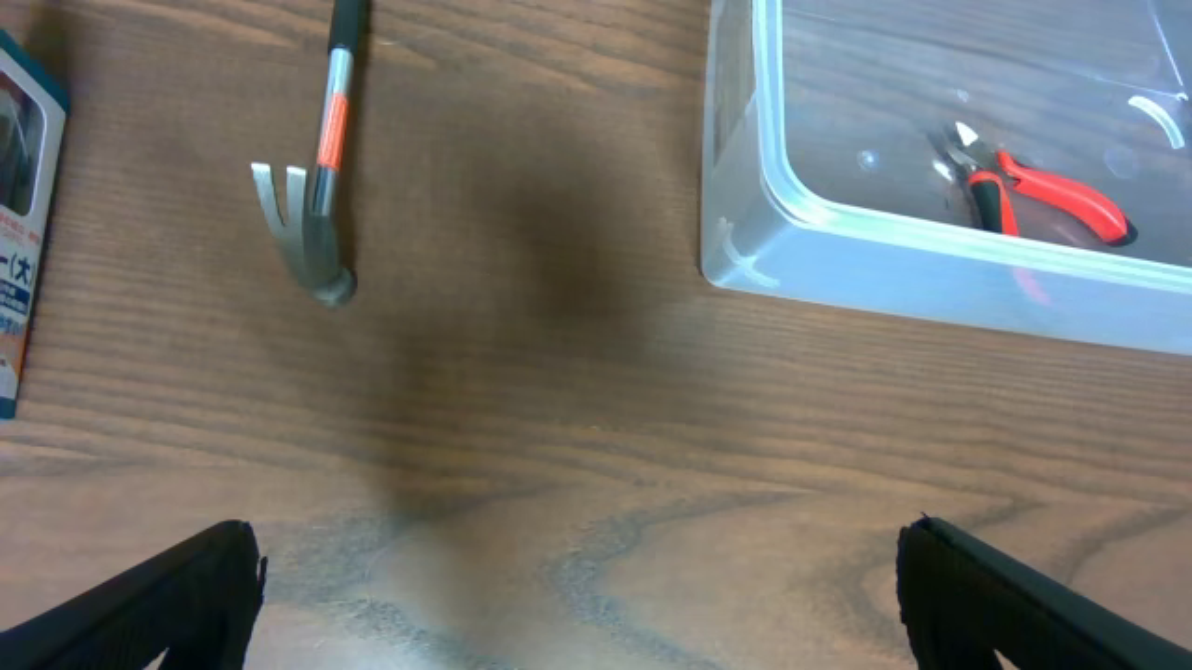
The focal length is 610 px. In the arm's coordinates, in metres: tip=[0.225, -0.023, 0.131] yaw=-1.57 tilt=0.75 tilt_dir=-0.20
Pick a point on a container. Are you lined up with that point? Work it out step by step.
Container: at (842, 226)
Spot straight below the gripper: (528, 524)
Gap right in the picture ≈ 0.082 m
Gap up in the picture ≈ 0.086 m
Picture right, in the arm's axes = (cos(yaw), sin(yaw)) = (cos(-1.57), sin(-1.57)) = (0.001, -1.000)
Picture up, in the arm's axes = (-sin(yaw), cos(yaw)) = (1.000, 0.001)
Move = gap right × picture right + gap up × picture up = 0.082 × (0.001, -1.000) + 0.086 × (1.000, 0.001) = (0.086, -0.082) m
Target = tip + move = (0.225, -0.023) + (0.086, -0.082) = (0.311, -0.105) m
Distance to move = √(0.086² + (-0.082)²) = 0.119 m
Lined up (within 0.02 m)? 0.119 ≥ 0.02, so no
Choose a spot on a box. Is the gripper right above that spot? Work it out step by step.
Box: at (34, 105)
Spot straight below the gripper: (528, 524)
Gap right in the picture ≈ -0.192 m
Gap up in the picture ≈ 0.149 m
Picture right, in the arm's axes = (cos(yaw), sin(yaw)) = (cos(-1.57), sin(-1.57)) = (0.001, -1.000)
Picture up, in the arm's axes = (-sin(yaw), cos(yaw)) = (1.000, 0.001)
Move = gap right × picture right + gap up × picture up = -0.192 × (0.001, -1.000) + 0.149 × (1.000, 0.001) = (0.149, 0.192) m
Target = tip + move = (0.225, -0.023) + (0.149, 0.192) = (0.374, 0.169) m
Distance to move = √(0.149² + 0.192²) = 0.243 m
Lined up (within 0.02 m)? 0.243 ≥ 0.02, so no
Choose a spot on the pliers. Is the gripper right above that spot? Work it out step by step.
Pliers: at (988, 166)
Spot straight below the gripper: (528, 524)
Gap right in the picture ≈ 0.232 m
Gap up in the picture ≈ 0.180 m
Picture right, in the arm's axes = (cos(yaw), sin(yaw)) = (cos(-1.57), sin(-1.57)) = (0.001, -1.000)
Picture up, in the arm's axes = (-sin(yaw), cos(yaw)) = (1.000, 0.001)
Move = gap right × picture right + gap up × picture up = 0.232 × (0.001, -1.000) + 0.180 × (1.000, 0.001) = (0.180, -0.232) m
Target = tip + move = (0.225, -0.023) + (0.180, -0.232) = (0.405, -0.255) m
Distance to move = √(0.180² + (-0.232)²) = 0.294 m
Lined up (within 0.02 m)? 0.294 ≥ 0.02, so no
